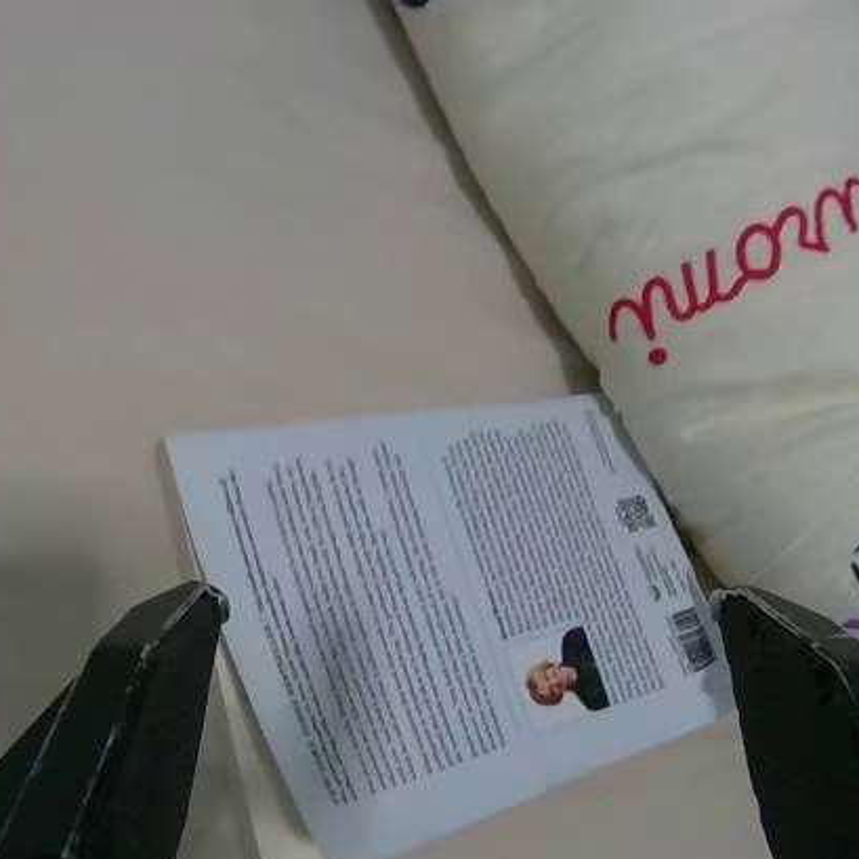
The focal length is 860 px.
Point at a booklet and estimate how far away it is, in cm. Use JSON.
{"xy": [444, 599], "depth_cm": 30.8}
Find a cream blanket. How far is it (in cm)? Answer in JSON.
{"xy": [790, 316], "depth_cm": 31.4}
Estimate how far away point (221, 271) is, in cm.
31.6
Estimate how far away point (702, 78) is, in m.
0.316
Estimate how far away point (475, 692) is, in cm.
30.3
